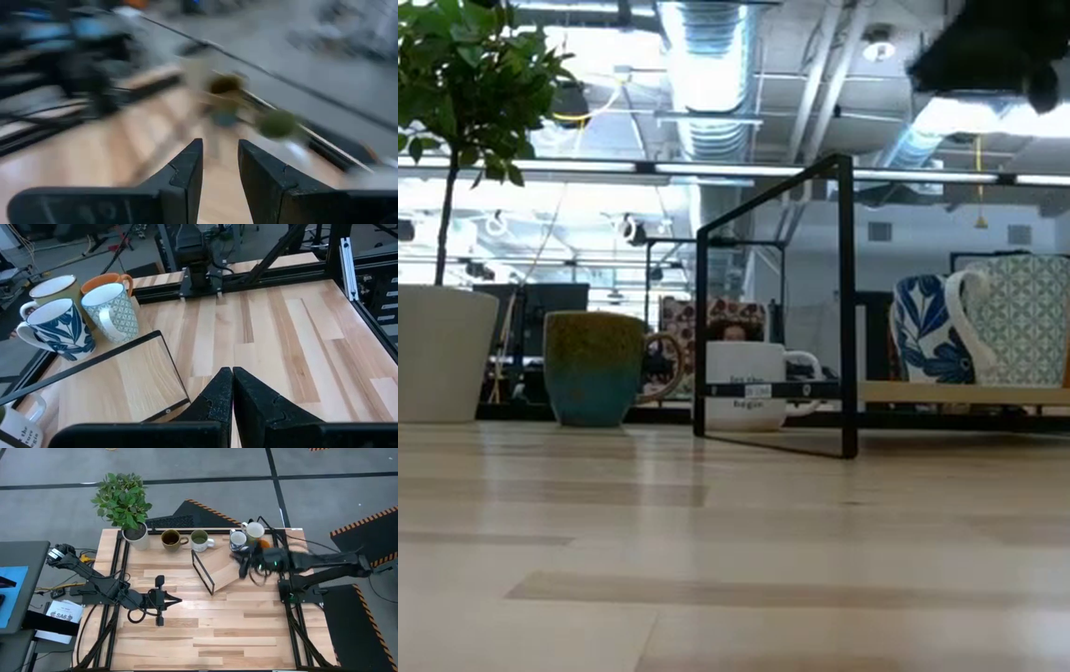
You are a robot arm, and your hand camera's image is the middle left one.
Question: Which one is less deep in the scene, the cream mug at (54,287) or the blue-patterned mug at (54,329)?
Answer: The blue-patterned mug

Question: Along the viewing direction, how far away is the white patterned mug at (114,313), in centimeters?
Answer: About 43.0 cm

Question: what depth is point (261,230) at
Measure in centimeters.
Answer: About 320.9 cm

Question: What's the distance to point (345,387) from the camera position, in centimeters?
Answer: About 34.8 cm

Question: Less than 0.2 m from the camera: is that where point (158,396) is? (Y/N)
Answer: N

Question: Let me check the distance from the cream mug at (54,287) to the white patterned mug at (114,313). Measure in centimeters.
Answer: About 17.0 cm

